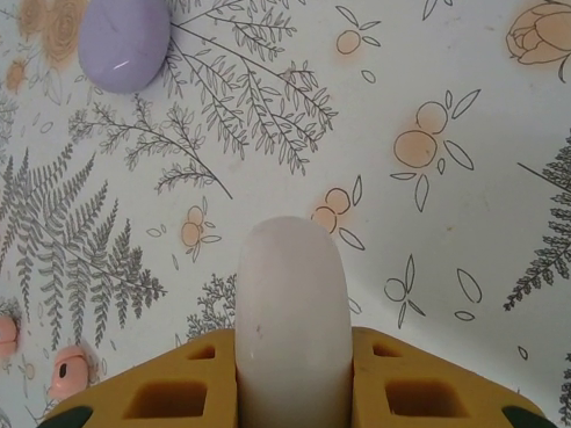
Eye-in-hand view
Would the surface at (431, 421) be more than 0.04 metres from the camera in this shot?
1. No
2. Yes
2
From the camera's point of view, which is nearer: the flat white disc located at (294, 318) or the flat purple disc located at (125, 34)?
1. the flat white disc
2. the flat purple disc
1
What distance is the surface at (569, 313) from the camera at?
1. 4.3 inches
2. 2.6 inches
1
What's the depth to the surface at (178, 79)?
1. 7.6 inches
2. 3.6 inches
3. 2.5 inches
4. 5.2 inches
1
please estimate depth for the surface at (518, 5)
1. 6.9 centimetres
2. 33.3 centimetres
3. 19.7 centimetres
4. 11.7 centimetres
4
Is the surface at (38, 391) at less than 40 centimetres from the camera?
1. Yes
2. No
1
